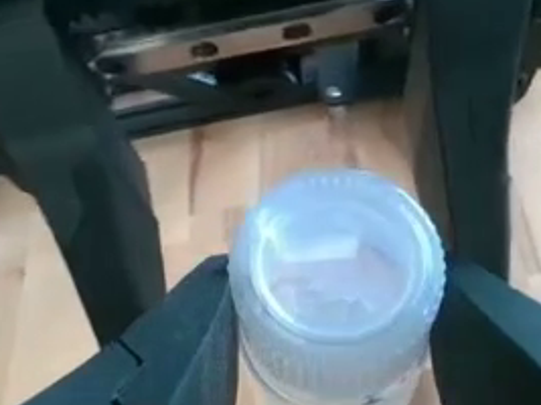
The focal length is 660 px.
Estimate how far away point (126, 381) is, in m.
0.064
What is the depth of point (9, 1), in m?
0.135
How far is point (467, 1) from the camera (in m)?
0.129
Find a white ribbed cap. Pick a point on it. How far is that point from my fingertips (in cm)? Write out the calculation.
Where the fingertips would meet: pixel (336, 280), depth ~ 10.9 cm
White ribbed cap: pixel (335, 252), depth ~ 9.9 cm
Ahead = object depth - fingertip depth = 9.9 - 10.9 = -1.0 cm
Right of the fingertips ~ -0.1 cm
Down from the fingertips ~ -0.6 cm
Straight-line distance = sqrt(ahead**2 + right**2 + down**2) = sqrt((-1.0)**2 + (-0.1)**2 + (-0.6)**2) = 1.2 cm
